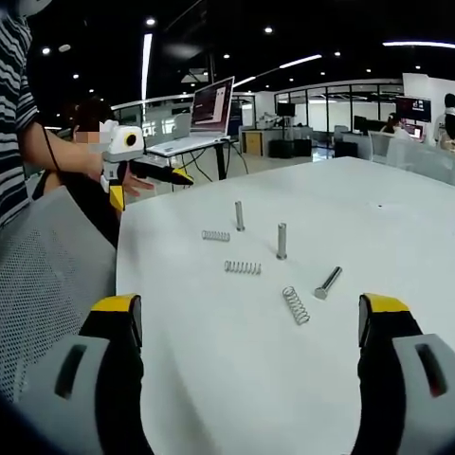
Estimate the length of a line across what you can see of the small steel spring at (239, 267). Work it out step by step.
True span: about 5.5 cm
Endpoints: (224, 266), (260, 269)
Span in the image = sqrt((260 - 224)^2 + (269 - 266)^2) = 36 px
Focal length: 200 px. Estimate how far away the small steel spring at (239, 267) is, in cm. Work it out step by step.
Distance from the camera = focal length * true span / span in the image = 200 * 5.5 / 36 = 30.6 cm
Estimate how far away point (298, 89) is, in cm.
471.0
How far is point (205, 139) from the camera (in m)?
0.722
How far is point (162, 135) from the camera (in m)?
4.650
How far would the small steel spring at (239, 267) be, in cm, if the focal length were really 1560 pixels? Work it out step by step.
Distance from the camera = focal length * true span / span in the image = 1560 * 5.5 / 36 = 238.3 cm
